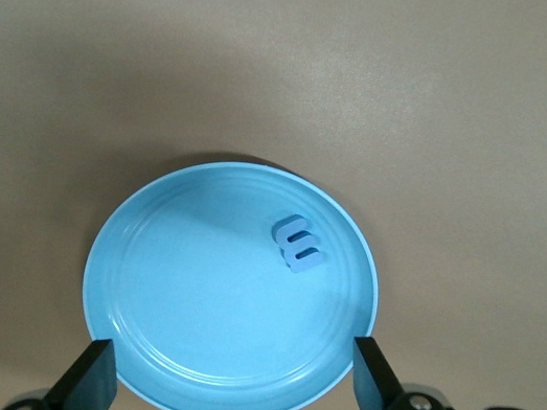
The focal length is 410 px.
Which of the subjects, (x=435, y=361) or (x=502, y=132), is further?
(x=435, y=361)

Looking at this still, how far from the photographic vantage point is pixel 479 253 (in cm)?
30.0

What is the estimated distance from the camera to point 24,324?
29.2cm

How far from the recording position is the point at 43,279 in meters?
0.28

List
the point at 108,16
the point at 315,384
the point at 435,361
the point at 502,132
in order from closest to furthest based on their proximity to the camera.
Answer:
the point at 108,16
the point at 502,132
the point at 315,384
the point at 435,361

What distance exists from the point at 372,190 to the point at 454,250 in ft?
0.26

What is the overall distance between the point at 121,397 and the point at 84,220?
5.87 inches

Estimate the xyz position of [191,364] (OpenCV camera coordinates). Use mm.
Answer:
(-61, 119, 302)

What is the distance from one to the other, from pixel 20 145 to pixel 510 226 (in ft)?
1.12

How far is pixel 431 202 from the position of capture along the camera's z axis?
11.26 inches

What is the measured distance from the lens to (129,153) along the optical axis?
0.26 metres

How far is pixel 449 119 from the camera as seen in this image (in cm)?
26.9

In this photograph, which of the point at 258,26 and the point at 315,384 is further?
the point at 315,384

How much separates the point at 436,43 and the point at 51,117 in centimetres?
24.8

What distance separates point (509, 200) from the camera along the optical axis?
0.948ft

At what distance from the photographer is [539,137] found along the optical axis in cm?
27.7

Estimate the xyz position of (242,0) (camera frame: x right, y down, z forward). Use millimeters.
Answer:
(-19, -123, 240)
